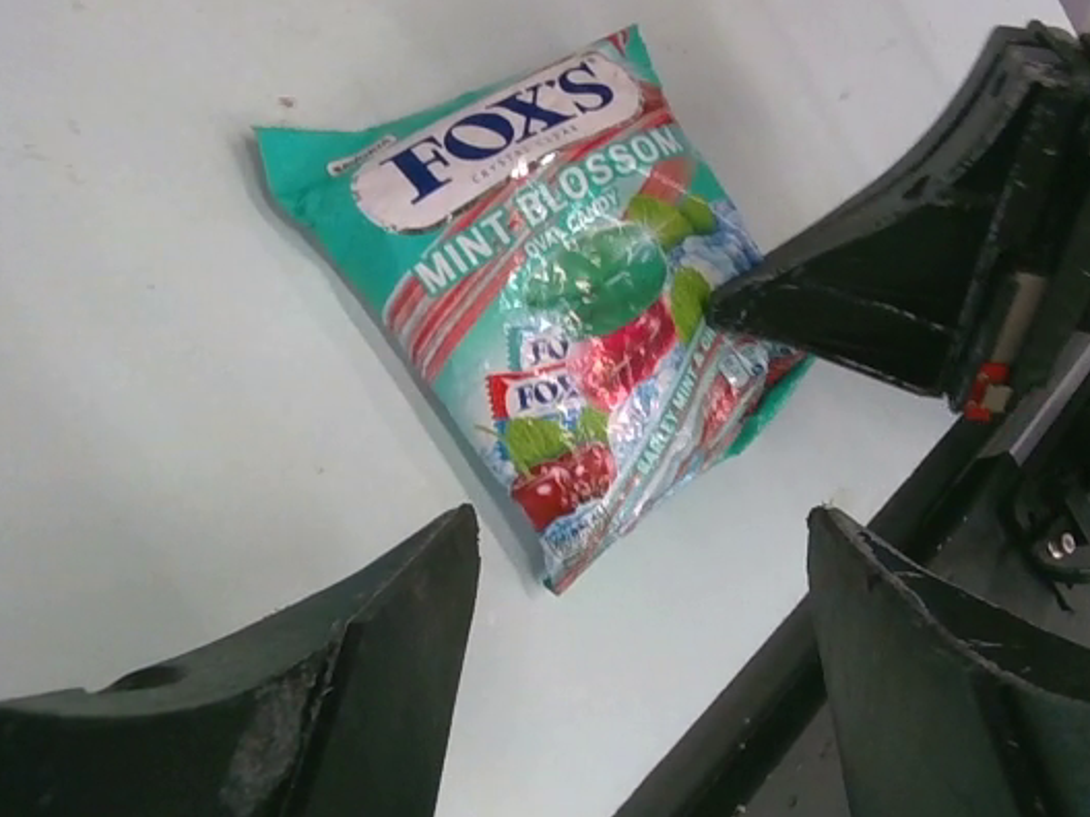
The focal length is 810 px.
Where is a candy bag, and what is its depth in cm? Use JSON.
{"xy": [533, 230], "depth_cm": 24.3}
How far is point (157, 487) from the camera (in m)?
0.212
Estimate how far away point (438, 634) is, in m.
0.123
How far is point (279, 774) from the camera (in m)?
0.072
